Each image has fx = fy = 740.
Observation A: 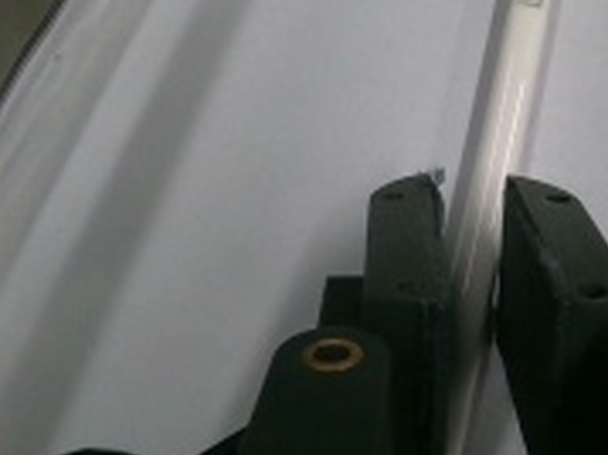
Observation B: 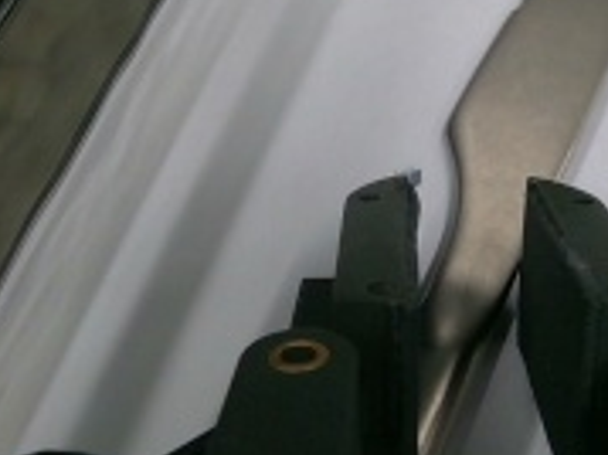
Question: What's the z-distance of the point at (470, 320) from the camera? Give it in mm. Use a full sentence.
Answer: The point at (470, 320) appears at a camera distance of 101 mm.

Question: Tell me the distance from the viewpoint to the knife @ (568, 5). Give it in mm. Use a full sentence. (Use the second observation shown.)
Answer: The depth of the knife @ (568, 5) is 127 mm.

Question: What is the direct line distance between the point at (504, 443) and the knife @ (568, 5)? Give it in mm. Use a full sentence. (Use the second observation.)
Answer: The 3D distance between the point at (504, 443) and the knife @ (568, 5) comes to 77 mm.

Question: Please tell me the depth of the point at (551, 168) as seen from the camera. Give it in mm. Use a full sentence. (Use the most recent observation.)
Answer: The camera sees the point at (551, 168) at a depth of 118 mm.

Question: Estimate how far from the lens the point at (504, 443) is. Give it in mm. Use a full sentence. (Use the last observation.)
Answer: The depth of the point at (504, 443) is 105 mm.

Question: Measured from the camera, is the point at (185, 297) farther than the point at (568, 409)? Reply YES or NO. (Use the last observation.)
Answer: YES

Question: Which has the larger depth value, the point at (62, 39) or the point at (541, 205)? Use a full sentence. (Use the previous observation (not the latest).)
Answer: Given the point at (62, 39) and the point at (541, 205), the farther one from the lens is the point at (62, 39).

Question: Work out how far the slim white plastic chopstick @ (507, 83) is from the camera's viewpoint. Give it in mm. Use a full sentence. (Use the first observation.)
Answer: The range from the camera to the slim white plastic chopstick @ (507, 83) is 123 mm.

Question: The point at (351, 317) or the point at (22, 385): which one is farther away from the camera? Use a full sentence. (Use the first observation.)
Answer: Between the point at (351, 317) and the point at (22, 385), the object deeper in the scene is the point at (22, 385).

